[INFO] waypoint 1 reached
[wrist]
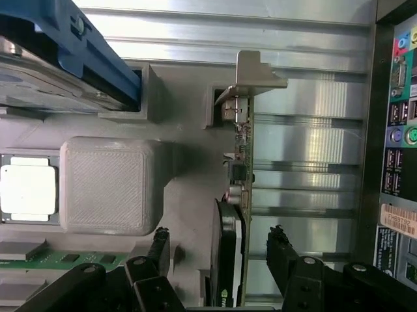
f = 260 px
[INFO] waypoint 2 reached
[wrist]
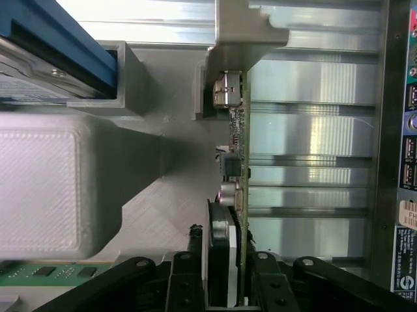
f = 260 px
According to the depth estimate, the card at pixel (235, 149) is 12 cm from the camera.
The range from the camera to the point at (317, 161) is 20 cm.
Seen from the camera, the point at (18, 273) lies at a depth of 17 cm.
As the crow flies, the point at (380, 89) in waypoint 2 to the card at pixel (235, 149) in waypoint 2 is 13 cm.
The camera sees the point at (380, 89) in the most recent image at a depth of 18 cm.
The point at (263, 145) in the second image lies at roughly 19 cm from the camera.
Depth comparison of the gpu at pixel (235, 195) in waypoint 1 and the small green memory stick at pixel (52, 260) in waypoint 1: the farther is the small green memory stick.
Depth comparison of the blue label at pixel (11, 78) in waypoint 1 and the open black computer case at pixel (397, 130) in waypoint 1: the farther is the open black computer case.
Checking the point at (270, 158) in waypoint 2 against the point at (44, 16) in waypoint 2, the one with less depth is the point at (44, 16) in waypoint 2.
